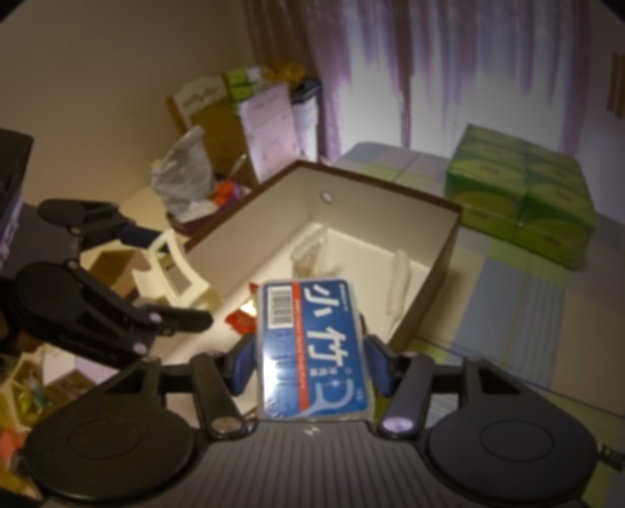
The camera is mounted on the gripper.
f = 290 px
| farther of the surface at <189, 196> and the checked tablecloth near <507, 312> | The surface at <189, 196> |
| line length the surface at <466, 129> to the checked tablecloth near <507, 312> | 37.0 centimetres |
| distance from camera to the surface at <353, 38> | 111.4 centimetres |
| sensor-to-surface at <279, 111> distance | 117.1 centimetres |
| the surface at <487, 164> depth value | 37.4 centimetres |
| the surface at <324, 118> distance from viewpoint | 150.5 centimetres |
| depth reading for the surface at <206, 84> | 116.1 centimetres |
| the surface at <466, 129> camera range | 46.7 centimetres |
